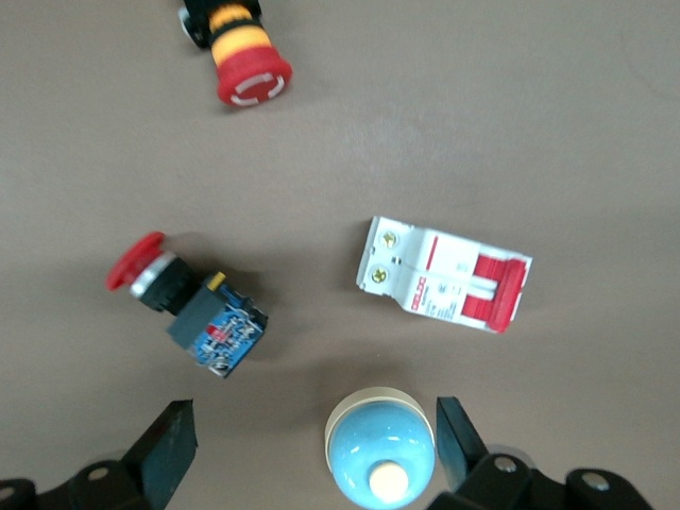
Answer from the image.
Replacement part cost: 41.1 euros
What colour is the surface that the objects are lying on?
Greyish beige
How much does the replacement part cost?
The replacement part costs 41.1 euros.
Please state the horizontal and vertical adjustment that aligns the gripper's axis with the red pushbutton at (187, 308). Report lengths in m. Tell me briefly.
Just 0.065m left and 0.029m up.
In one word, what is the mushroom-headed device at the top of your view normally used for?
Stopping
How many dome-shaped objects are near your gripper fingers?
Just one
